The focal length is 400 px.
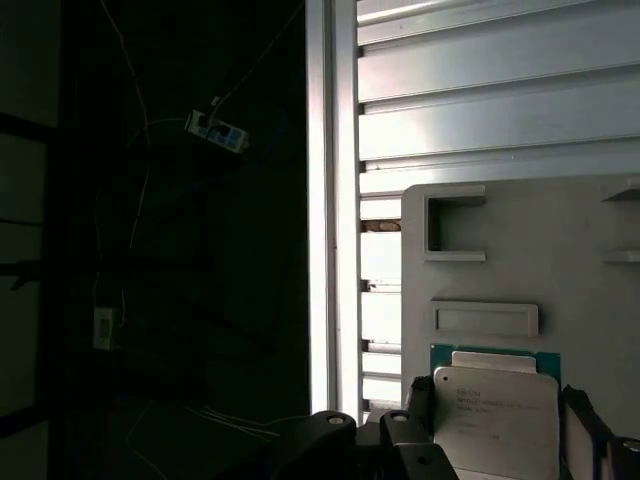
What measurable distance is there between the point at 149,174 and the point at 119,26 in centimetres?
52.6

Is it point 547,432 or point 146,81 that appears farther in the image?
point 146,81

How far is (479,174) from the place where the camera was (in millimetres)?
221

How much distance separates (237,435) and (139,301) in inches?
20.94

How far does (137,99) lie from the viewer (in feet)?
4.262

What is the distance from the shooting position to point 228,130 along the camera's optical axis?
1.159 metres

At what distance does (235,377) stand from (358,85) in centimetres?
105.6

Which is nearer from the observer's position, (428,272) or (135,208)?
(428,272)

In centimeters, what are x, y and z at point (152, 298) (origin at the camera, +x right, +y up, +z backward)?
(-53.6, -16.4, -127.8)

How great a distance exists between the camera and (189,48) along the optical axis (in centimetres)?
121.3

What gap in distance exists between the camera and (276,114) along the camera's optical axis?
1104 mm

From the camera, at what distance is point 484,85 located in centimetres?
22.0

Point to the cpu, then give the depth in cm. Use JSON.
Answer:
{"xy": [495, 421], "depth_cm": 13.7}

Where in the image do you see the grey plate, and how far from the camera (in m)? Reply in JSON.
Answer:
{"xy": [520, 251], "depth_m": 0.209}

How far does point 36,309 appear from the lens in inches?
49.94

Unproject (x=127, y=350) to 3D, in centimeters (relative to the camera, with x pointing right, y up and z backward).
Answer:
(-63.5, -34.2, -131.1)

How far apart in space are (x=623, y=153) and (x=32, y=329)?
1540mm

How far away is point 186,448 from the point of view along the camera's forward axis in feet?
3.972

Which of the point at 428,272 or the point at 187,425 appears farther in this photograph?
the point at 187,425
